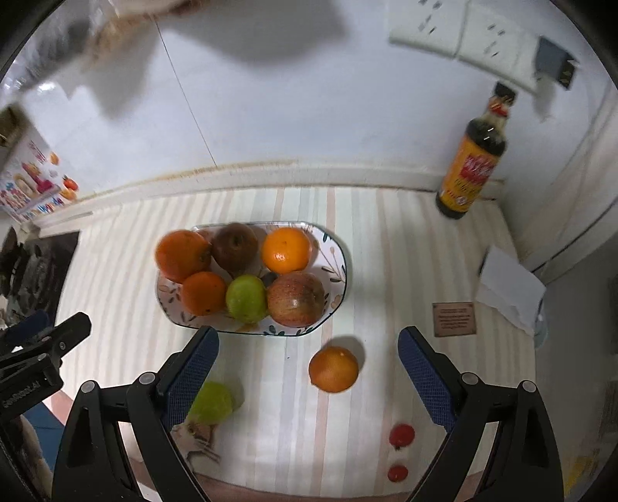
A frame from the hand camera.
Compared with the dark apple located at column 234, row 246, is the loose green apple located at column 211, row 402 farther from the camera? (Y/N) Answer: N
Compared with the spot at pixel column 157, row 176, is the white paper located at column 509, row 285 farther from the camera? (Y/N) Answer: N
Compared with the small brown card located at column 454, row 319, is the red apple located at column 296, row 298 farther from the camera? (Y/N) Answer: N
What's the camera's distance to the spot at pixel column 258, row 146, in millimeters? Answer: 331
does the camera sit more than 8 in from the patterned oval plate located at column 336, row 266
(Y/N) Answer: Y
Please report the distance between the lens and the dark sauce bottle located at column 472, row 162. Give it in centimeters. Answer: 24.2
